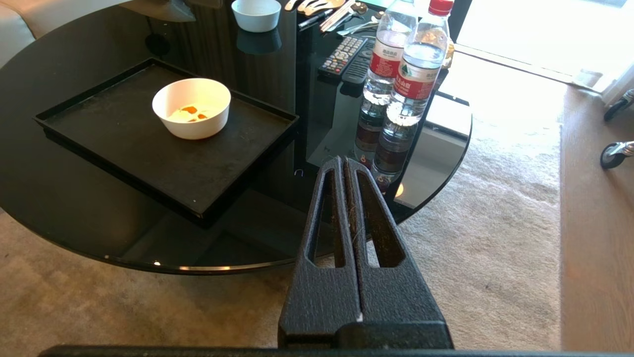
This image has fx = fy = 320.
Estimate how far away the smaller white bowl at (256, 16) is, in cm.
76.4
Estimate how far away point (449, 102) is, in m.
0.63
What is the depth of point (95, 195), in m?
0.43
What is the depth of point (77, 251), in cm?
38.5
